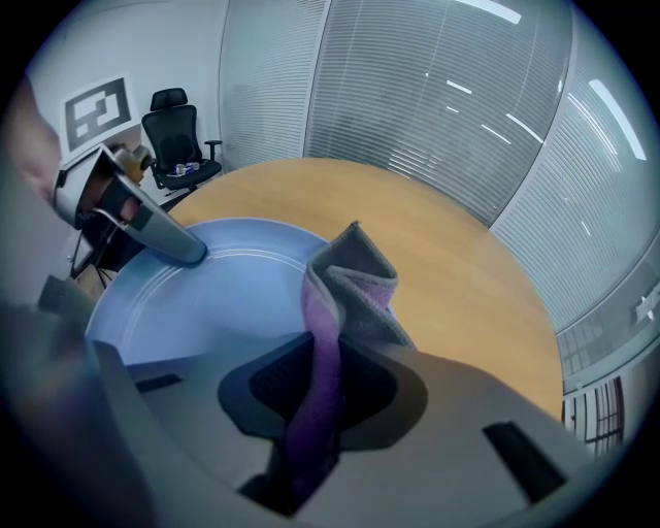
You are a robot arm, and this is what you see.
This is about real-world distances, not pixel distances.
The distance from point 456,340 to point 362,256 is 0.144 metres.
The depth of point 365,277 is 0.106 metres.
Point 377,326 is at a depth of 0.093 metres.
